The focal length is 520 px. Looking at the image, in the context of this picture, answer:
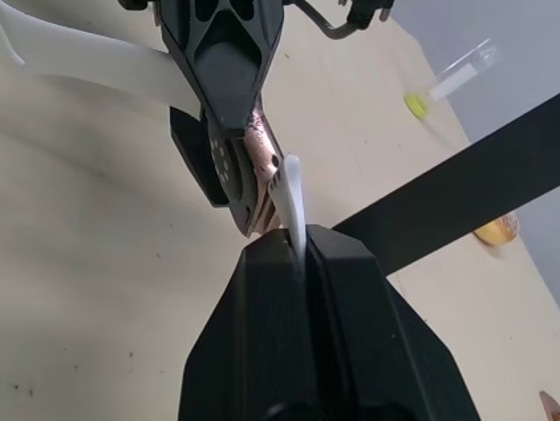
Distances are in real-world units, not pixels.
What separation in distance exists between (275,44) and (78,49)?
50 millimetres

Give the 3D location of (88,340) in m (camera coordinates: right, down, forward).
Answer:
(-0.063, 0.043, 0.168)

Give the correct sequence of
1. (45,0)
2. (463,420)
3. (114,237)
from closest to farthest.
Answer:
1. (463,420)
2. (114,237)
3. (45,0)

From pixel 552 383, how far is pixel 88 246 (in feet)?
1.530

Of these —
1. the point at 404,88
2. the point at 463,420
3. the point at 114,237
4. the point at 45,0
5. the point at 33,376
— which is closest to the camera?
the point at 463,420

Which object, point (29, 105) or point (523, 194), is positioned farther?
point (523, 194)

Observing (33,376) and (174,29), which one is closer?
(174,29)

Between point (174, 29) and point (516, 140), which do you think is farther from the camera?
point (516, 140)

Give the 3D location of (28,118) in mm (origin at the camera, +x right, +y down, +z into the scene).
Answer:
(-98, -36, 196)

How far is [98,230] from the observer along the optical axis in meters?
0.194

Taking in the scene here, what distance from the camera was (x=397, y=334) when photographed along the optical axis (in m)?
0.067

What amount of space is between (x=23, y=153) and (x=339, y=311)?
0.160m

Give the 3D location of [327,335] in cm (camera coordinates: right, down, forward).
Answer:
(0.6, 1.6, 6.9)

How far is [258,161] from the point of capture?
0.371ft

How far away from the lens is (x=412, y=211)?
279 millimetres

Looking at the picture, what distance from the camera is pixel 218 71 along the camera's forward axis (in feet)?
0.381

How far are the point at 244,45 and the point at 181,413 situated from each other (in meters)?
0.083

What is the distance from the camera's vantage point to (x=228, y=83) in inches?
4.55

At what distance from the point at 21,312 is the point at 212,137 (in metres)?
0.088

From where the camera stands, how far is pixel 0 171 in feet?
0.574

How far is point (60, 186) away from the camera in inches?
7.52

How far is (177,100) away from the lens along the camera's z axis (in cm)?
12.9

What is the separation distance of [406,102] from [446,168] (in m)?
0.406
